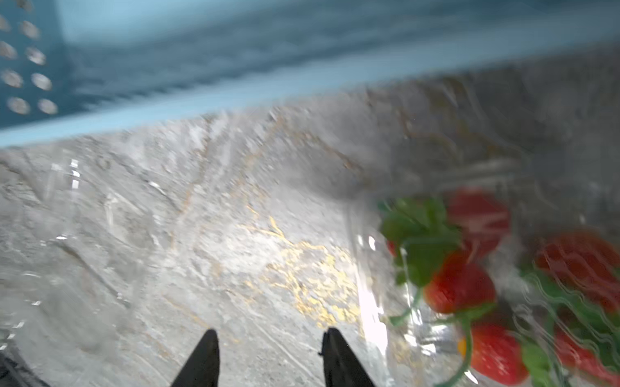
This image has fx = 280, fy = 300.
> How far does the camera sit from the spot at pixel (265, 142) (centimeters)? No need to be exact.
15 centimeters, roughly.
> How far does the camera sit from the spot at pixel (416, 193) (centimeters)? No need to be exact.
14 centimeters, roughly.
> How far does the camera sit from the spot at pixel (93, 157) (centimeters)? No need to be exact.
19 centimeters, roughly.
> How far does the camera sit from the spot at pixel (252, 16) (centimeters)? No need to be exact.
14 centimeters, roughly.
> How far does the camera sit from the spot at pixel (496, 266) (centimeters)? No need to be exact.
14 centimeters, roughly.
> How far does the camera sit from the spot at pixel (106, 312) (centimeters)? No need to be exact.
22 centimeters, roughly.
